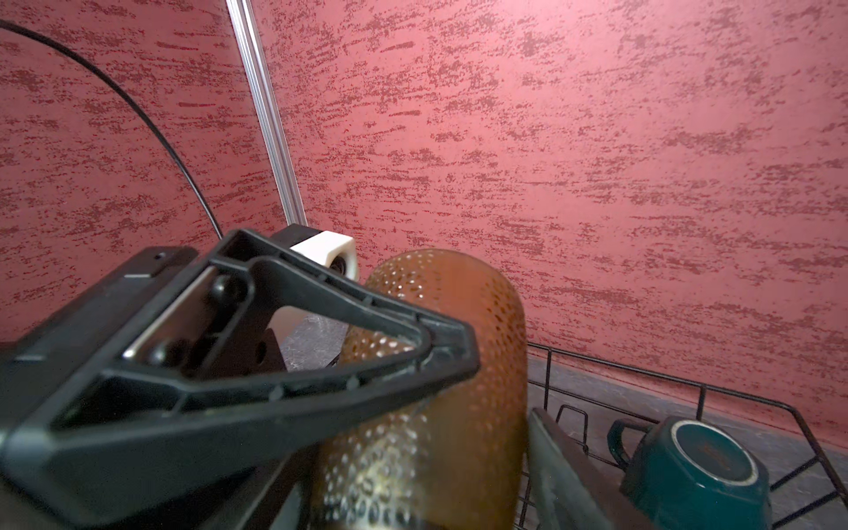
Q1. If the image were mirrored left-to-right, which side would the teal mug located at (696,482) be on relative to the dimpled brown mug located at (425,468), right or left?
A1. left

Q2. To approach the dimpled brown mug located at (425,468) from the side facing the teal mug located at (696,482), do I come in from the right or left, in the camera view?
A2. right

Q3. Pulled directly away from the camera, would the teal mug located at (696,482) lead the way ahead of the dimpled brown mug located at (425,468)?
A3. yes

